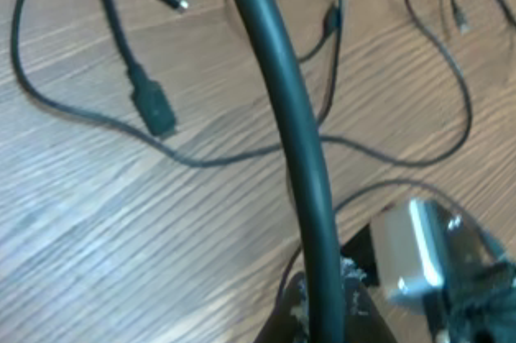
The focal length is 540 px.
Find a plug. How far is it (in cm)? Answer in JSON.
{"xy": [147, 96], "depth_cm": 44.2}
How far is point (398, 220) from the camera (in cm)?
23.0
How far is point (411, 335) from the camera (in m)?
0.480
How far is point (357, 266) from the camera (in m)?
0.302
